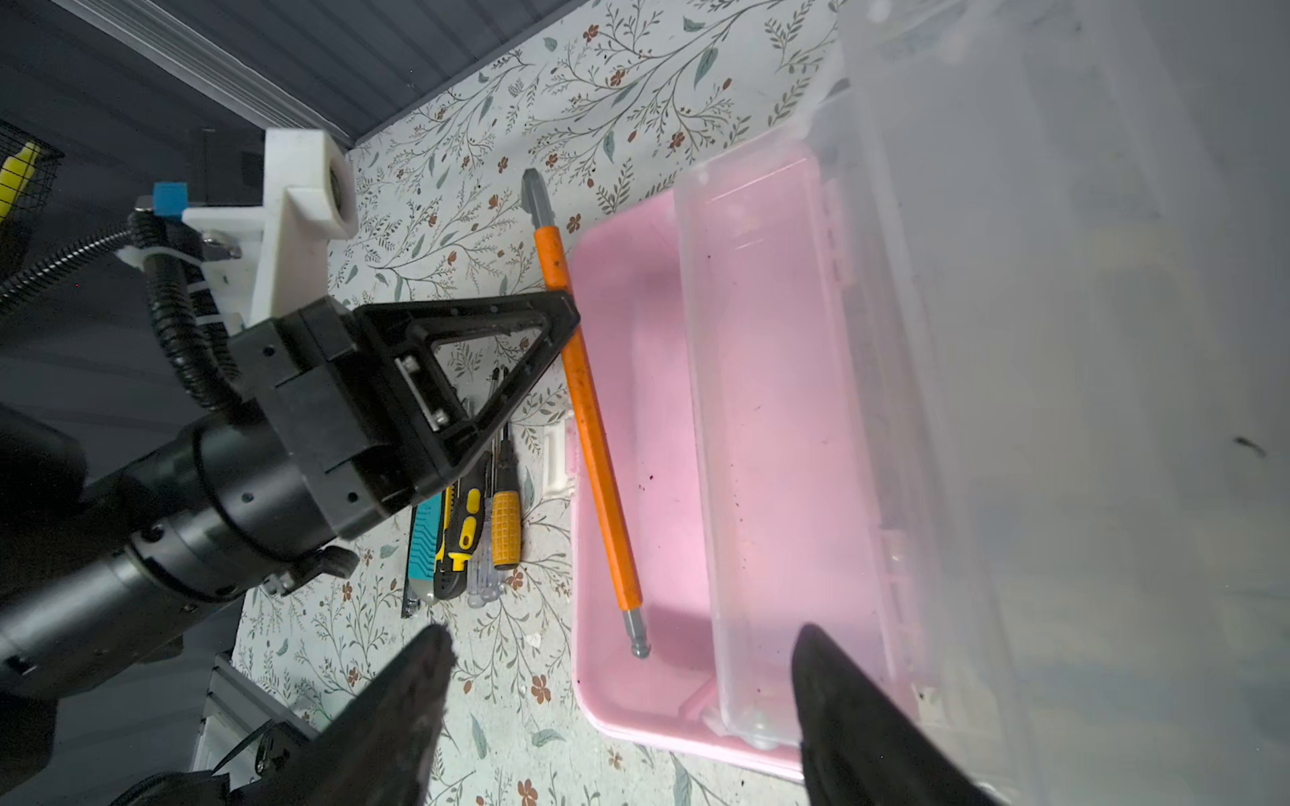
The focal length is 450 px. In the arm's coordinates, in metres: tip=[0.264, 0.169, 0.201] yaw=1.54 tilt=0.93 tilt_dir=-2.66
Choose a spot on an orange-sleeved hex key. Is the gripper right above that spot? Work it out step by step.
Orange-sleeved hex key: pixel (584, 398)
Spot straight below the gripper: (806, 585)
Offset right in the image ~ -0.059 m
Offset up in the image ~ 0.078 m
Image right, in the arm's axes = (cos(yaw), sin(yaw)) = (cos(1.54), sin(1.54)) = (0.031, 1.000)
Image up, in the arm's axes = (-sin(yaw), cos(yaw)) = (-1.000, 0.031)
Move = offset right * image right + offset up * image up = -0.059 * (0.031, 1.000) + 0.078 * (-1.000, 0.031) = (-0.080, -0.057) m
Target = tip + move = (0.264, 0.169) + (-0.080, -0.057) = (0.184, 0.112) m
Length of the move = sqrt((-0.080)**2 + (-0.057)**2) = 0.098 m
Lined up (within 0.02 m)? 0.098 >= 0.02, so no
